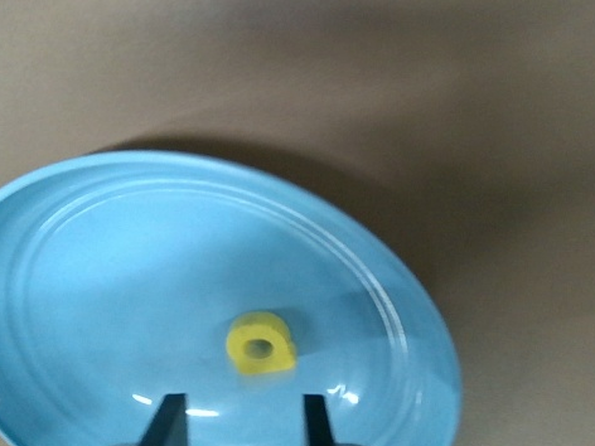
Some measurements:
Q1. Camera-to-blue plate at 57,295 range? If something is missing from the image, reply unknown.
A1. 0.188 meters.

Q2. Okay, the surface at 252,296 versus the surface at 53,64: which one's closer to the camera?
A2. The surface at 53,64.

